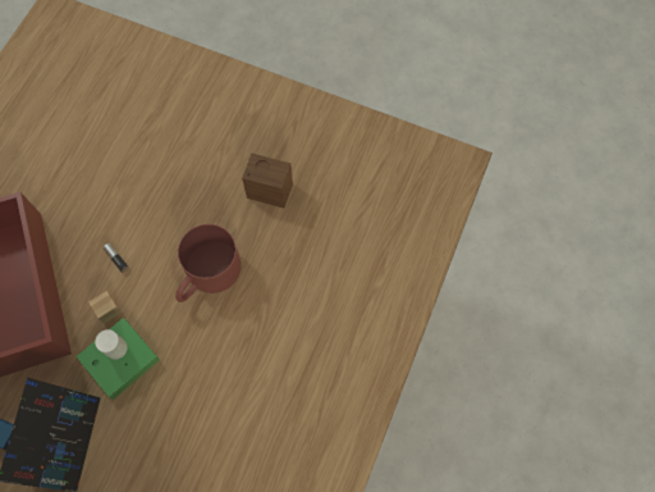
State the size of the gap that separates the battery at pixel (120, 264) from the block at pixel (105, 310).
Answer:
roughly 38mm
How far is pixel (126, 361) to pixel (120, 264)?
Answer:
roughly 154mm
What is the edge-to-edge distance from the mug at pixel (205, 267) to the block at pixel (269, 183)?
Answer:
roughly 83mm
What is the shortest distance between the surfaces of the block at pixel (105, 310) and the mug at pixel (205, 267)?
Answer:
roughly 89mm
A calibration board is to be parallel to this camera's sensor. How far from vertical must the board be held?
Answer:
roughly 69°
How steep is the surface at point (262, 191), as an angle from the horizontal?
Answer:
roughly 90°
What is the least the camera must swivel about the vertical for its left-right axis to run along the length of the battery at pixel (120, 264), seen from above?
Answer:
roughly 50°
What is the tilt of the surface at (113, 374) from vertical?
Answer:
roughly 90°
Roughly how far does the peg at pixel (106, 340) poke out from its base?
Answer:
roughly 48mm
